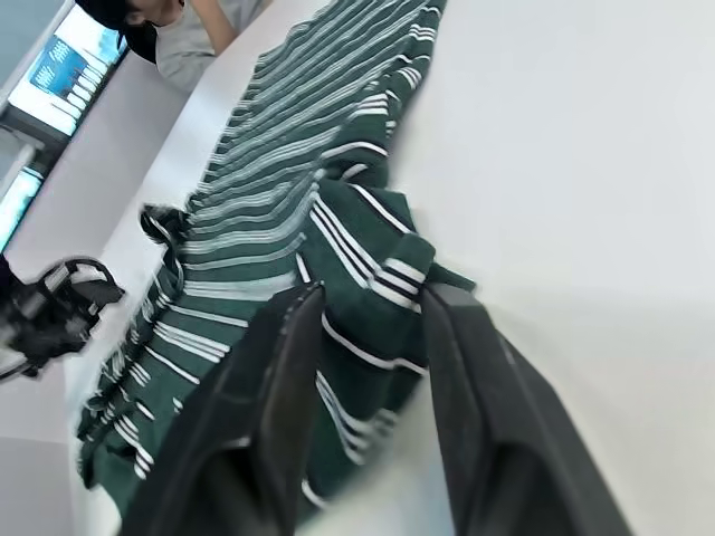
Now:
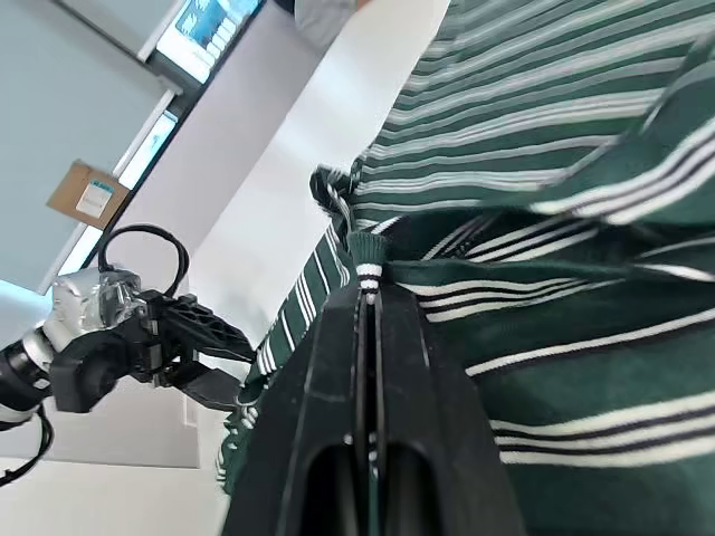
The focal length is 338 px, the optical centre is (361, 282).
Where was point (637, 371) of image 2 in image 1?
moved
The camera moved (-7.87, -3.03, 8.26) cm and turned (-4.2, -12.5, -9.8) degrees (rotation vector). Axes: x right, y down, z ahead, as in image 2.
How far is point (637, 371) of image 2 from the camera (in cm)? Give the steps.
Match in image 1: it moved, so can't triangulate
Estimated depth ≈ 7.3 cm
